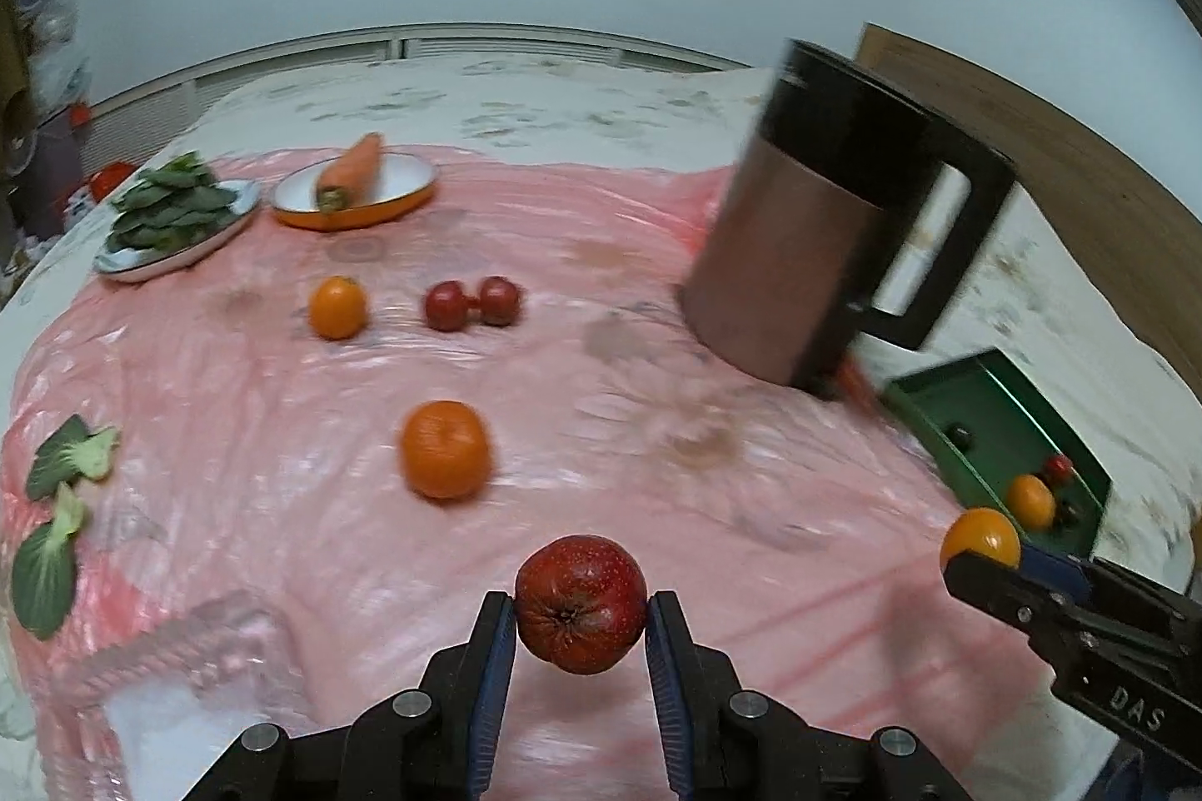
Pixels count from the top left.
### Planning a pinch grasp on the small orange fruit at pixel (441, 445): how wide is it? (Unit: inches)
I'd estimate 1.6 in.

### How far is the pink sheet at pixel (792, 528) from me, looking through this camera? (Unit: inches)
Somewhere near 9.8 in.

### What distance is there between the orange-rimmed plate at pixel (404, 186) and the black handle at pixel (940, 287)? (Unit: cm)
Around 46.8 cm.

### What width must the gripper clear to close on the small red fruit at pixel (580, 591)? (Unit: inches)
That'd be about 1.2 in.

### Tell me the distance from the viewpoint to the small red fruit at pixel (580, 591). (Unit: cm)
It's about 11.0 cm away.

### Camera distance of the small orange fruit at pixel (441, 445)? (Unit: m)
I'd estimate 0.218 m.

